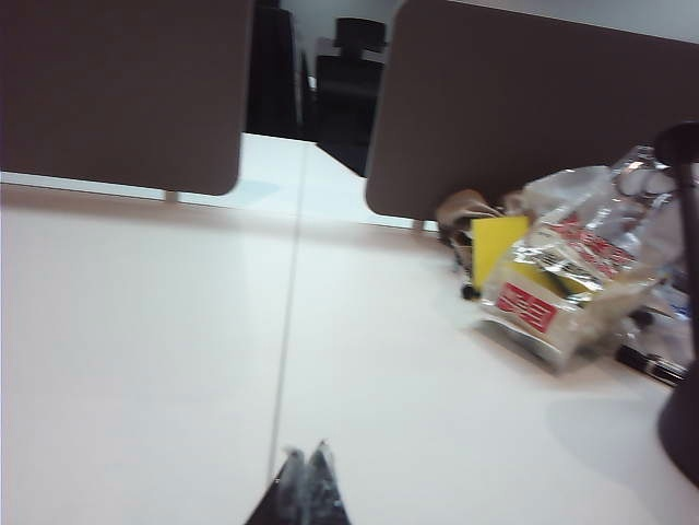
**Question:** How far is point (428, 212) away from point (119, 318), in centimetres? Round it.
**Answer:** 51 cm.

**Question:** Compare the depth of point (355, 41) and point (428, 212). Which is farther?
**Answer:** Point (355, 41).

**Question:** What's the z-distance of point (673, 347) from the camera, in centimetres? Round it.
**Answer:** 57 cm.

**Question:** Tell me if point (269, 138) is nearer to the camera than 80 cm. Write 1 for yes and 0 for no.
**Answer:** 0

